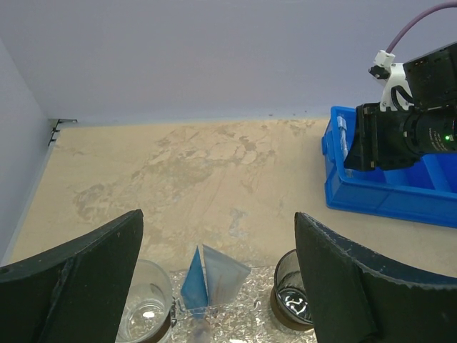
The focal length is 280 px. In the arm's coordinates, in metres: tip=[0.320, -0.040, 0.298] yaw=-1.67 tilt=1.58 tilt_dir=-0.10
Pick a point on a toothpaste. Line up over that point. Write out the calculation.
Toothpaste: at (214, 275)
Where the gripper would land: (216, 339)
Error right in the image ~ -0.004 m
Error up in the image ~ 0.030 m
Image right, in the arm's axes = (cos(yaw), sin(yaw)) = (cos(-1.67), sin(-1.67)) = (-0.099, -0.995)
Image up, in the arm's axes = (-sin(yaw), cos(yaw)) = (0.995, -0.099)
Move = error right * image right + error up * image up = -0.004 * (-0.099, -0.995) + 0.030 * (0.995, -0.099) = (0.030, 0.001) m
New position = tip + move = (0.320, -0.040) + (0.030, 0.001) = (0.350, -0.039) m
Distance to move = sqrt(0.030**2 + 0.001**2) = 0.030 m
Already lined up (within 0.02 m)? 0.030 >= 0.02, so no
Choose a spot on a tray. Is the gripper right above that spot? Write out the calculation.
Tray: at (243, 317)
Where the gripper would land: (216, 339)
Error right in the image ~ 0.035 m
Error up in the image ~ 0.027 m
Image right, in the arm's axes = (cos(yaw), sin(yaw)) = (cos(-1.67), sin(-1.67)) = (-0.099, -0.995)
Image up, in the arm's axes = (-sin(yaw), cos(yaw)) = (0.995, -0.099)
Move = error right * image right + error up * image up = 0.035 * (-0.099, -0.995) + 0.027 * (0.995, -0.099) = (0.023, -0.037) m
New position = tip + move = (0.320, -0.040) + (0.023, -0.037) = (0.343, -0.077) m
Distance to move = sqrt(0.023**2 + (-0.037)**2) = 0.044 m
Lined up (within 0.02 m)? 0.044 >= 0.02, so no
